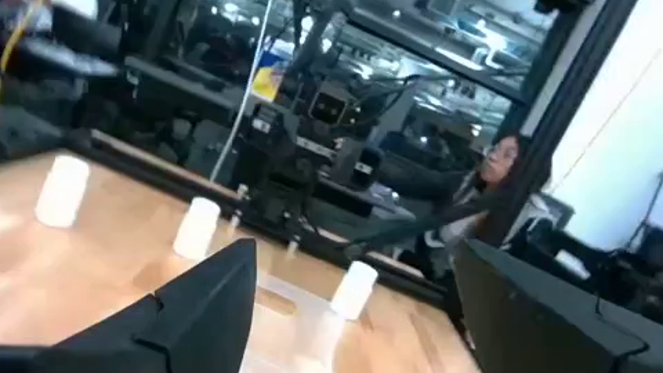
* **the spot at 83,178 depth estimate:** 0.50 m
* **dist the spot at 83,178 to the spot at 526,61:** 3.47 m
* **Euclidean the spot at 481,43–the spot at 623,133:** 1.12 m
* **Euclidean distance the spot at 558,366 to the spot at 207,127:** 1.16 m
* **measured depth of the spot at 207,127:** 1.16 m
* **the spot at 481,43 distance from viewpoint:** 3.38 m
